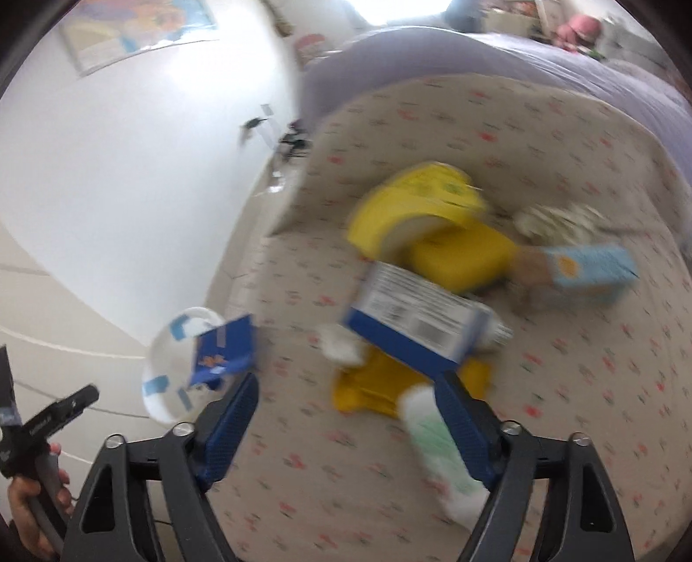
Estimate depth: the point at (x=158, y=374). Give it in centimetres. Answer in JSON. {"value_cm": 34.8}
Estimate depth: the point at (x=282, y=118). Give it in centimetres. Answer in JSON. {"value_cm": 153.6}
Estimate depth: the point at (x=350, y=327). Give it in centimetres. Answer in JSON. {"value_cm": 19.8}
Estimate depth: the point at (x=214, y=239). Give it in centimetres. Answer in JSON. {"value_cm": 84.2}
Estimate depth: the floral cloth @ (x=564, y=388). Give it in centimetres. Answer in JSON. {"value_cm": 14.6}
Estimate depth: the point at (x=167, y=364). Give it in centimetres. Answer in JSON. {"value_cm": 37.0}
